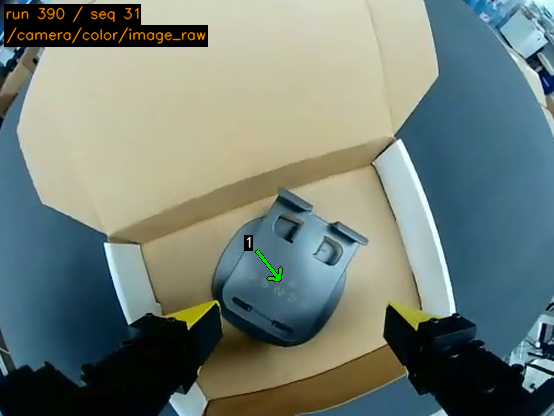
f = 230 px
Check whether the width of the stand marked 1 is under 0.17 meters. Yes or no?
Yes.
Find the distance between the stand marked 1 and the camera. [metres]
0.129 meters.
